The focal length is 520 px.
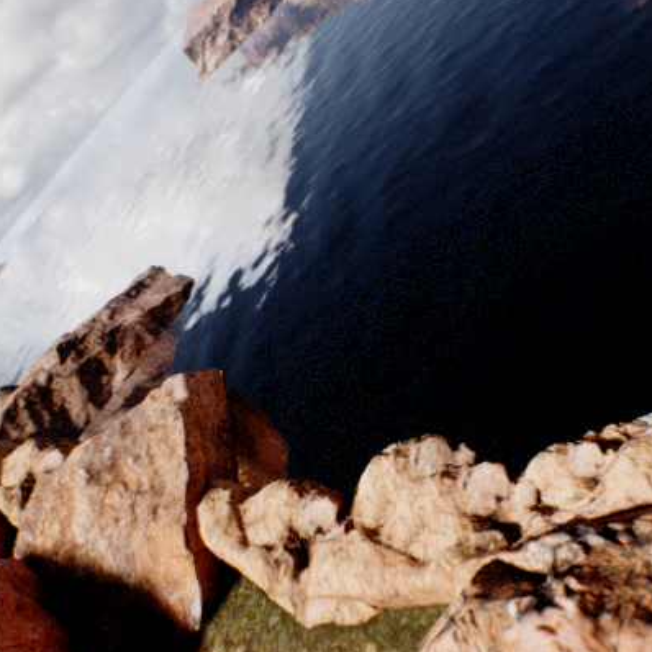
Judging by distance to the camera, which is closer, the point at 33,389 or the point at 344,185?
the point at 344,185

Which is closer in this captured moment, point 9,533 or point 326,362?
point 326,362

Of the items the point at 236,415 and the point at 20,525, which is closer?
the point at 236,415

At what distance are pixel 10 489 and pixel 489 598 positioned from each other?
6332 centimetres

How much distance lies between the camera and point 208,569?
38794 millimetres

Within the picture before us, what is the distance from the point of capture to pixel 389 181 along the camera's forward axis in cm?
6161

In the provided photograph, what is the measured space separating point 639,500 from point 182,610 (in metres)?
32.5

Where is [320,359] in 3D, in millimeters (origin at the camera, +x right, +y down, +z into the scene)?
(-555, 3332, 50022)

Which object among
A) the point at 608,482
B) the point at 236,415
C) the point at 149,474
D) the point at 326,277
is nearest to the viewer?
the point at 608,482

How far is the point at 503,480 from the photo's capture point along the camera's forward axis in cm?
2872

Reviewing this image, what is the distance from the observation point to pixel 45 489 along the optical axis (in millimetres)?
54623

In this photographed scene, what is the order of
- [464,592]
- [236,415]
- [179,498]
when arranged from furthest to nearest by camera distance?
[236,415]
[179,498]
[464,592]

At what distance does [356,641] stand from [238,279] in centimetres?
5314

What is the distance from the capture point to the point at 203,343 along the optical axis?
68.8m

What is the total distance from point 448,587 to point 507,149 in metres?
39.8

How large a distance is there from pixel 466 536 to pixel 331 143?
65.7m

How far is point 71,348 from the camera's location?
7829 cm

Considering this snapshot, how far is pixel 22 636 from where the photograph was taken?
37.5 meters

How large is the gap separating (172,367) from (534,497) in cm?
5409

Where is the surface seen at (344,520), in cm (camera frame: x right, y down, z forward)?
(128, 1334, 3508)

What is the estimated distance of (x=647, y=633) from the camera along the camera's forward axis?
1537cm

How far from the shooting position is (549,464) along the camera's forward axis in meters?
27.2

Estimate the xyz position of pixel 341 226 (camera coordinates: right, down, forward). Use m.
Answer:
(1.83, -11.51, 62.63)
